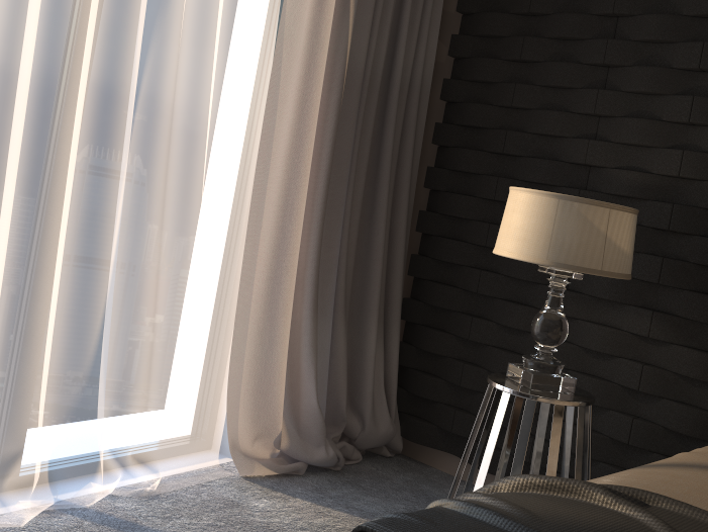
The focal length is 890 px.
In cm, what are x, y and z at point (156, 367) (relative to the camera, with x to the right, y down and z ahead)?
(-66, 34, 314)

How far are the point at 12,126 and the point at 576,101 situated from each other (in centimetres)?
206

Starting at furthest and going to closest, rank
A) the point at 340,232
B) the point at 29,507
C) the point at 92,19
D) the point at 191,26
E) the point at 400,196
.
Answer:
the point at 400,196, the point at 340,232, the point at 191,26, the point at 29,507, the point at 92,19

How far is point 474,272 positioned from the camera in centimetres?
373

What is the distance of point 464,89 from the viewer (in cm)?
385

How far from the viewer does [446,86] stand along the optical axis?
3.90m

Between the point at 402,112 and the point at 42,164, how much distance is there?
1.70 meters

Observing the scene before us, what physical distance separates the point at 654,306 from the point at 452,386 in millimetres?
994

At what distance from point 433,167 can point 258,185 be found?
954 mm

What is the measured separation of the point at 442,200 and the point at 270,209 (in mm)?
876

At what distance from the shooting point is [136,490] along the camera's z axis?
3.12m

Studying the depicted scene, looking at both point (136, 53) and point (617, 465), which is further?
point (617, 465)

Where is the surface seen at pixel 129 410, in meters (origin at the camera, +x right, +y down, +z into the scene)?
(-0.72, 0.47, 3.04)

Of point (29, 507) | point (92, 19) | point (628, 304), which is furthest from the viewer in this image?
point (628, 304)

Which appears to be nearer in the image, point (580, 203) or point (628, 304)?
point (580, 203)

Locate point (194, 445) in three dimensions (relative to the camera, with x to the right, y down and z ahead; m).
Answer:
(-0.57, 0.65, 3.37)

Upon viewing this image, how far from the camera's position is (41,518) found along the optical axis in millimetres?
2822

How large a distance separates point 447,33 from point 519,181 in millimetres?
864

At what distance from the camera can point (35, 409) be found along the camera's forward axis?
2.70m

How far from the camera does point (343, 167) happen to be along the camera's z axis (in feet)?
11.7

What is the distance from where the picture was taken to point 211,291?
129 inches

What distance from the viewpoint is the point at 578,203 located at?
8.75 ft

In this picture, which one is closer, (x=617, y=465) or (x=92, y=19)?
(x=92, y=19)
